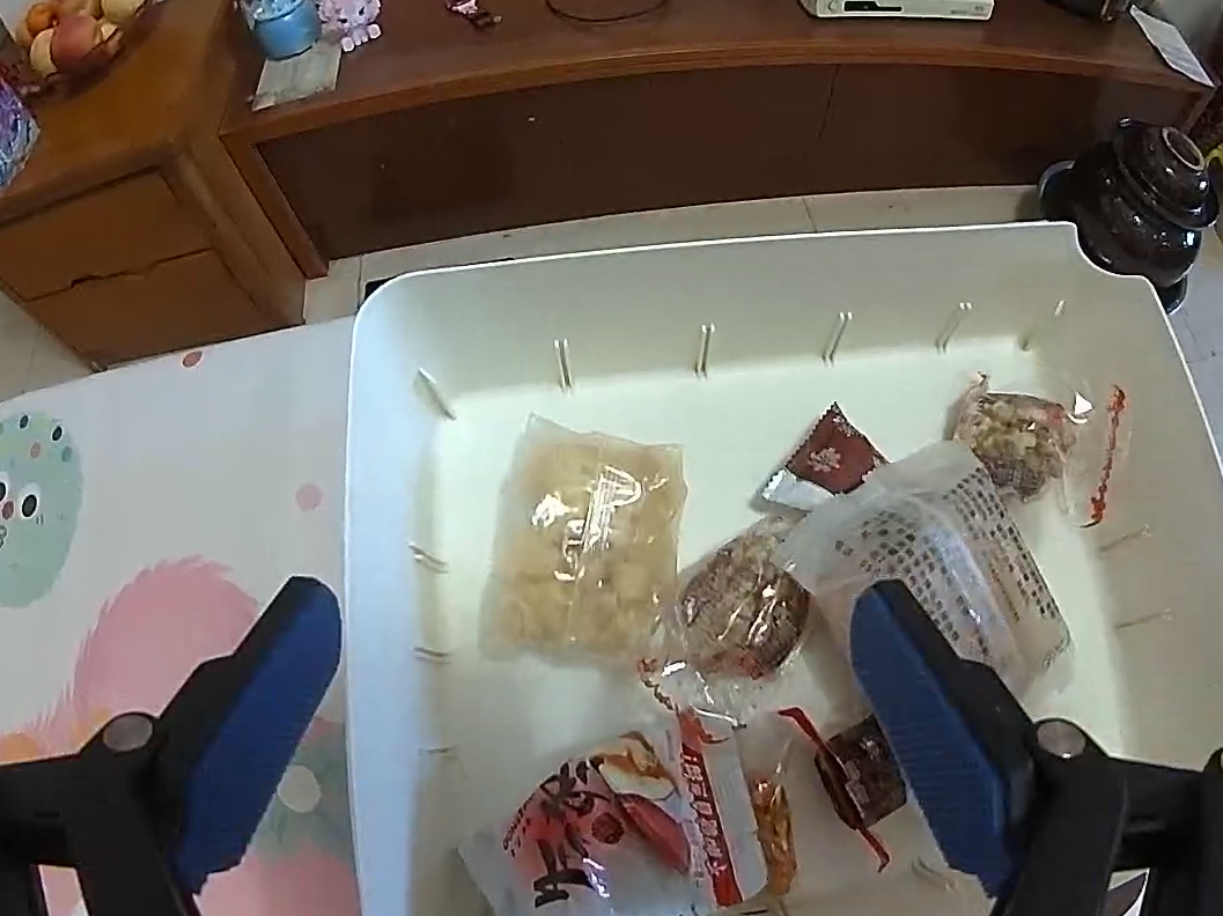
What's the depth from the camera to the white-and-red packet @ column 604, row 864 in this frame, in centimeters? Roughly 17.7 centimeters from the viewpoint.
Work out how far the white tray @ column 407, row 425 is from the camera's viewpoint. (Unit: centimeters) Looks like 26.8 centimeters.
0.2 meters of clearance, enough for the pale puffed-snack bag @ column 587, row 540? Yes.
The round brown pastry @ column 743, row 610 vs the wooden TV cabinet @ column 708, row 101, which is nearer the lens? Should be the round brown pastry.
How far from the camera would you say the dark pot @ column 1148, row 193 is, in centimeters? 83.8 centimeters, roughly.
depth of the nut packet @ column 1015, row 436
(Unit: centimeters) The nut packet @ column 1015, row 436 sits about 25.3 centimeters away.
